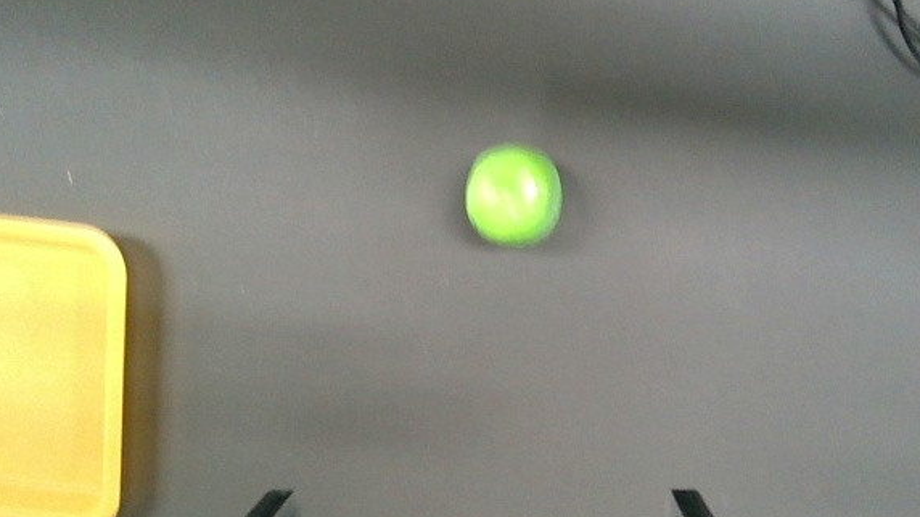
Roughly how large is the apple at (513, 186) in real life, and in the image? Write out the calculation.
Actual size ≈ 7.4 cm
Opposite edges: (513, 144), (513, 247)
Size in the image = 247 − 144 = 103 px
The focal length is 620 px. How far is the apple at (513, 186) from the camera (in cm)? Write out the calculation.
Depth = focal length × actual size / size in the image = 620 × 7.4 / 103 = 44.5 cm
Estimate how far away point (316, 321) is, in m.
0.53
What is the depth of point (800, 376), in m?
0.52
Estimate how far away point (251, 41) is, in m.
0.50
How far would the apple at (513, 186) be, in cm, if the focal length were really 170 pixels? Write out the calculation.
Depth = focal length × actual size / size in the image = 170 × 7.4 / 103 = 12.2 cm
